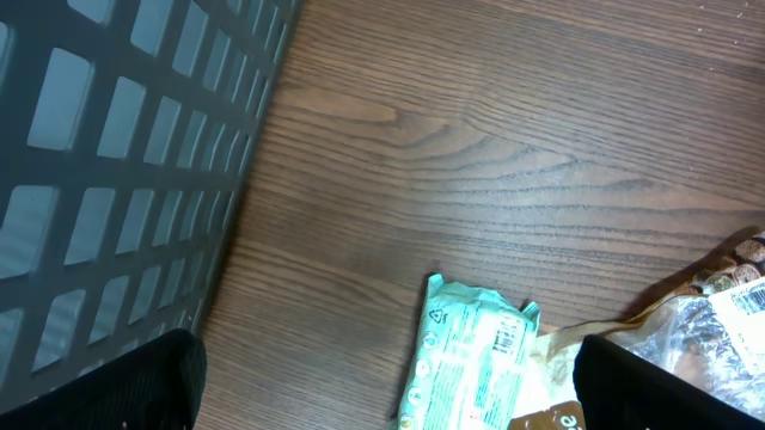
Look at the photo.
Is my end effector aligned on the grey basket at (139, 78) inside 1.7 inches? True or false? False
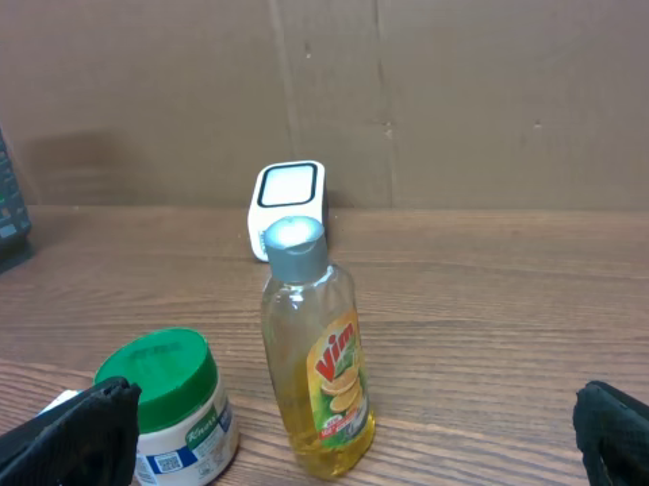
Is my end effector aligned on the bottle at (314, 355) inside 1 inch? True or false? False
